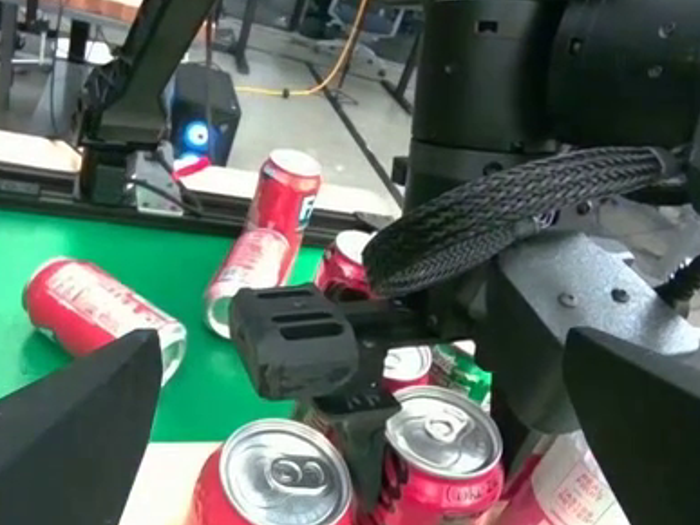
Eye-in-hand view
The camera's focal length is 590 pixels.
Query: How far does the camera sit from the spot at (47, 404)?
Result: 7.2 centimetres
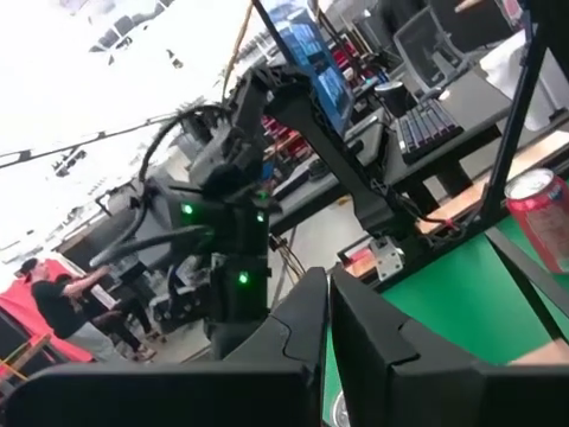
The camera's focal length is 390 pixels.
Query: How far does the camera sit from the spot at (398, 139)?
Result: 111.5 centimetres
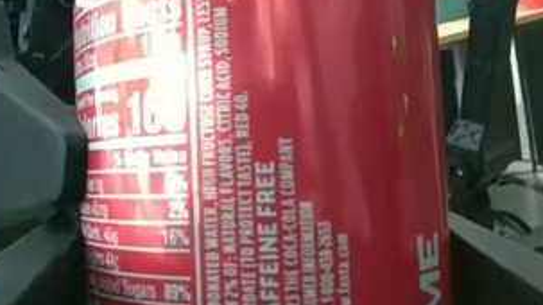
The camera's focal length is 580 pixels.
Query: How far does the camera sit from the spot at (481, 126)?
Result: 73.0 centimetres
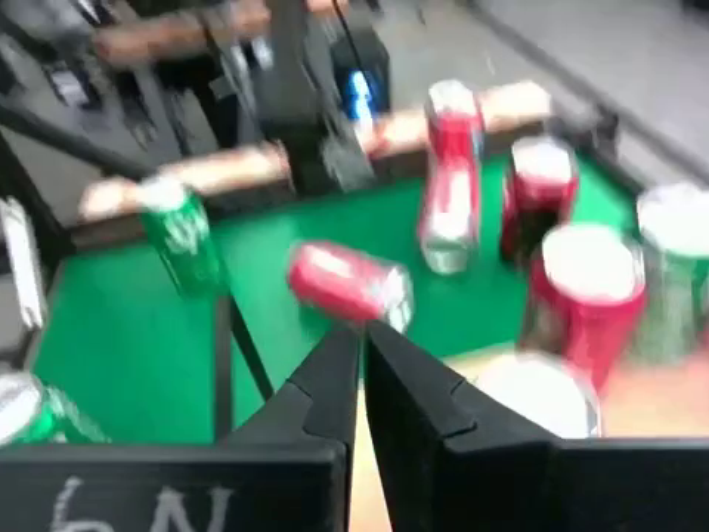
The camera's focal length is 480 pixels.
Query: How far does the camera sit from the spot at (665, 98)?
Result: 238.8 centimetres
